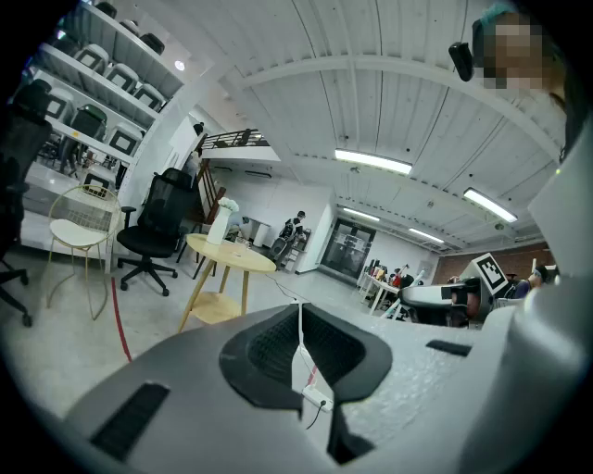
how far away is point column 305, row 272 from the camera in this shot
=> It's roughly 4.61 m from the lens.
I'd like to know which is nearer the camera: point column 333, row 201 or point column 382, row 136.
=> Point column 382, row 136 is closer to the camera.
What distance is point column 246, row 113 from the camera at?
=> 1.85 m.
